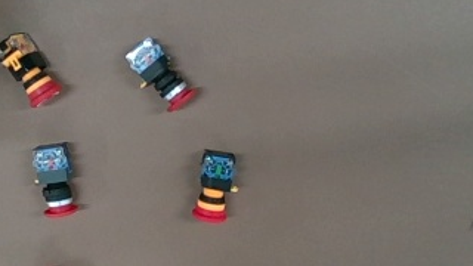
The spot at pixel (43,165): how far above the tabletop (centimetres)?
3.1
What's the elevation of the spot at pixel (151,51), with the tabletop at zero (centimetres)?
2.6
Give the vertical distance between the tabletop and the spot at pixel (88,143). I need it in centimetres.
0.0
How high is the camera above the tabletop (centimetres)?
62.1
